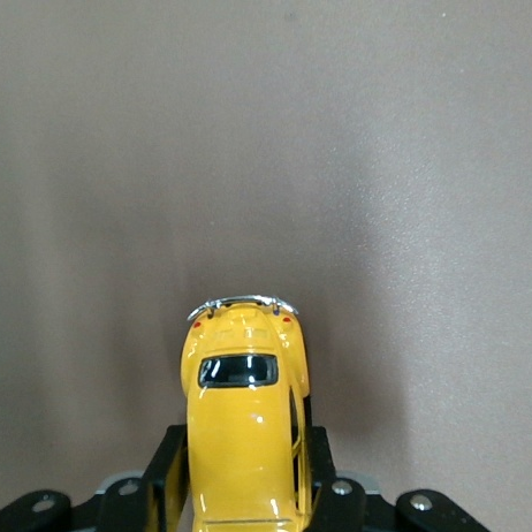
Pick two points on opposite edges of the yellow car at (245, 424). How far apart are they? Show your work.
Real size ≈ 3.9 cm
Opposite edges: (188, 425), (304, 423)
Size in the image = sqrt((304 - 188)^2 + (425 - 423)^2) = 116 px
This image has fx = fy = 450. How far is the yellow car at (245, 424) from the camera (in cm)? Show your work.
Distance = focal length * real size / size in the image = 450 * 3.9 / 116 = 15.1 cm
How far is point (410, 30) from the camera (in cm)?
16.0
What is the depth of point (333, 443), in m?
0.17
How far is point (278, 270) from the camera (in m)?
0.17
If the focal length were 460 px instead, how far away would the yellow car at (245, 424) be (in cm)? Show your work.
Distance = focal length * real size / size in the image = 460 * 3.9 / 116 = 15.5 cm
